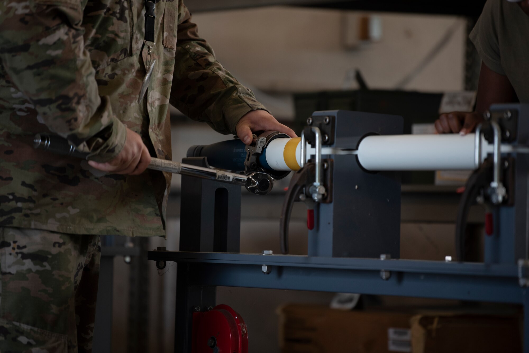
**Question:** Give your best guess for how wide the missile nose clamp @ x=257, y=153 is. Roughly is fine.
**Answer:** ~0.1 m

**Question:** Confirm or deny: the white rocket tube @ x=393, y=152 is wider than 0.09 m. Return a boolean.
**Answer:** false

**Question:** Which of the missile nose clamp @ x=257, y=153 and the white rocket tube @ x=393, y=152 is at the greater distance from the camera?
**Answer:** the missile nose clamp

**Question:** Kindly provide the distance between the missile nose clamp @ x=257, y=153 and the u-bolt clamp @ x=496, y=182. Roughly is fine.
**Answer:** ~0.6 m

